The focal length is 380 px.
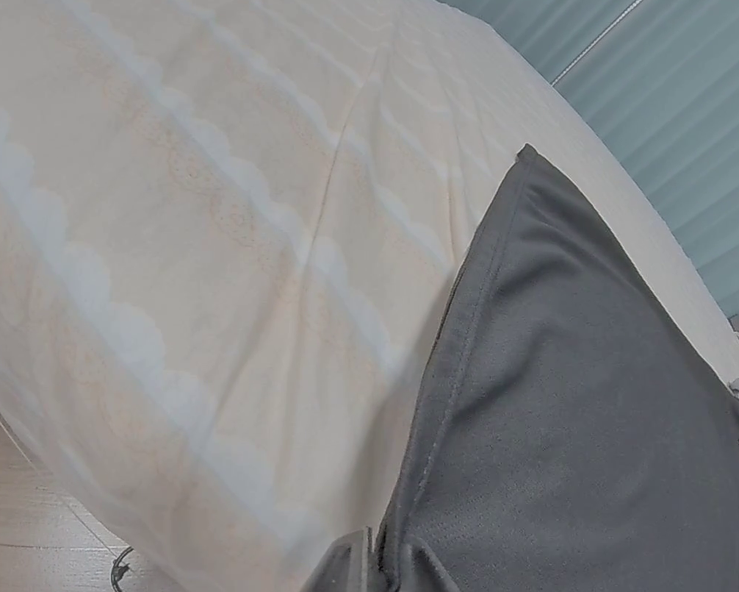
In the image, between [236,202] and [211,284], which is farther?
[236,202]

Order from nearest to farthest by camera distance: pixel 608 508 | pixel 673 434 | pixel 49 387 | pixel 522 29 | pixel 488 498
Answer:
pixel 49 387, pixel 488 498, pixel 608 508, pixel 673 434, pixel 522 29

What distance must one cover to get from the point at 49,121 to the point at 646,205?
1240 millimetres

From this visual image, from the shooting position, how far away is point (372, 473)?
12.1 centimetres

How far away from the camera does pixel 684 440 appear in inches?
10.10

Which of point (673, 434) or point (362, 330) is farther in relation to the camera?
point (673, 434)

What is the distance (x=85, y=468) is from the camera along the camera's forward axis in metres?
0.116

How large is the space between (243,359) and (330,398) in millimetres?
32

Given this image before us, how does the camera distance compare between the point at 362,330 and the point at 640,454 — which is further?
the point at 640,454

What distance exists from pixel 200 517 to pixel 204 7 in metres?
0.303

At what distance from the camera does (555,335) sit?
0.223m

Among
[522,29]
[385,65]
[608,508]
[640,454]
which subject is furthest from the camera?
[522,29]

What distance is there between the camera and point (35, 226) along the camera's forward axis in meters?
0.105

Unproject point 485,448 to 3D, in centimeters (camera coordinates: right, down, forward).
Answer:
(5.0, 6.4, 15.1)

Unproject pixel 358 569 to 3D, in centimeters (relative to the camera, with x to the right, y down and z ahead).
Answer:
(-0.2, 5.5, 6.6)

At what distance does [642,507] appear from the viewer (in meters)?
0.185

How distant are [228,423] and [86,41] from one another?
201 mm

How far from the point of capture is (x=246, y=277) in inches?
5.26

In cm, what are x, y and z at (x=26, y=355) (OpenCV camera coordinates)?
(-12.2, 1.7, 10.8)

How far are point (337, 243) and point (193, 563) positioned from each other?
0.137 meters

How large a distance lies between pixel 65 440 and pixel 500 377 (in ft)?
0.627

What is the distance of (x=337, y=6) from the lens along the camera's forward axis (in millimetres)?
372

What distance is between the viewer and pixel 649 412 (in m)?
0.244
